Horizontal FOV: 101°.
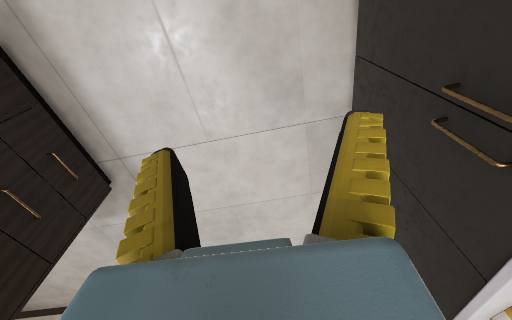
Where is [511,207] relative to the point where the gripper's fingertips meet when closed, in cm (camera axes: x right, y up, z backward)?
(49.1, -9.9, -27.1)

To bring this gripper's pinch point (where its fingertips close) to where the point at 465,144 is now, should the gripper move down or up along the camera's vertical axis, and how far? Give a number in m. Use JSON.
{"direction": "up", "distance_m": 0.025}

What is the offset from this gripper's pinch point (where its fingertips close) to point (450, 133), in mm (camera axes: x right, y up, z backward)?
(432, 52, -336)

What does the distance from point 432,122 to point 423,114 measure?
9.8cm

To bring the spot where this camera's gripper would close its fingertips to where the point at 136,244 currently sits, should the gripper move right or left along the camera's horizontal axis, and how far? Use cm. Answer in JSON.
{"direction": "left", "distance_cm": 4.3}

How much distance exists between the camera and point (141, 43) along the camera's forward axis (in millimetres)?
1001

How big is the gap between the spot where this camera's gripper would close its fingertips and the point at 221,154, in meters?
1.26

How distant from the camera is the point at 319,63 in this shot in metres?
1.07

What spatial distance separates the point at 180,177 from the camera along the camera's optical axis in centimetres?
12.4

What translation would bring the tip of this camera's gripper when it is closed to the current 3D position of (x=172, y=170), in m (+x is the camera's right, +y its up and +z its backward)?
(-0.047, -0.013, 0.023)

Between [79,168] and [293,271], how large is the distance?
156.2cm

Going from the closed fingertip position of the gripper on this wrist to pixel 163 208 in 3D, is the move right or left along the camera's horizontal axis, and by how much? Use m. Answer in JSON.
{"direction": "left", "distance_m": 0.040}

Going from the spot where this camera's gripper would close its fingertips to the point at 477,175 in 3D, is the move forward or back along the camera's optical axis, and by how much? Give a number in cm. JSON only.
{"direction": "forward", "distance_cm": 33.1}

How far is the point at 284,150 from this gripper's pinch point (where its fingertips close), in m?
1.25

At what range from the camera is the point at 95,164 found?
1397mm

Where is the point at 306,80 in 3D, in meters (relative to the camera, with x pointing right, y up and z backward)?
(0.264, 0.415, -1.115)

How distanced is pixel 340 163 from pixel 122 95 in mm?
1341

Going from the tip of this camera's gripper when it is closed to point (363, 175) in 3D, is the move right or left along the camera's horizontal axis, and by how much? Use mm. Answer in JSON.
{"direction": "right", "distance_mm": 38}

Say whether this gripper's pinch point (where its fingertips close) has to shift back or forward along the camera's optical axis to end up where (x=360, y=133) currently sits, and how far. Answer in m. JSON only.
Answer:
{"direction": "back", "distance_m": 0.041}

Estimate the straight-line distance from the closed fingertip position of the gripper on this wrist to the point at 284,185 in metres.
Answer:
1.44
